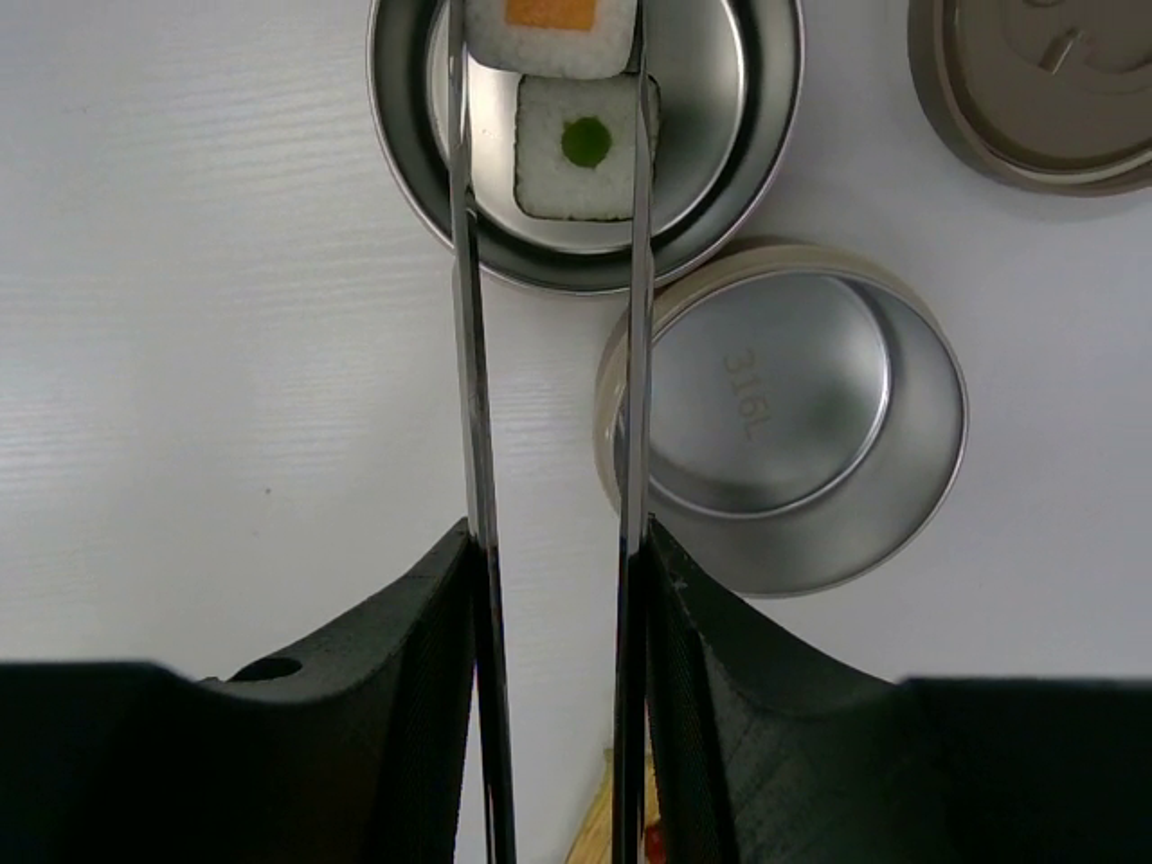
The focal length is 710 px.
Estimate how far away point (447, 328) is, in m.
0.254
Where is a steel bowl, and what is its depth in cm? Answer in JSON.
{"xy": [810, 400], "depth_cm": 25.8}
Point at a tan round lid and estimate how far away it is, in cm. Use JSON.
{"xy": [1034, 89], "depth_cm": 21.7}
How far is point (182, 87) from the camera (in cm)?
22.4
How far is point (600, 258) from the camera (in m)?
0.215
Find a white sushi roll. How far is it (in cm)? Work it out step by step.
Position in the image: (573, 125)
Edges: (515, 148), (634, 148)
Size in pixels = 634 - 515 = 119 px
Real size: about 3.4 cm
Distance = focal length * real size / size in pixels = 710 * 3.4 / 119 = 20.3 cm
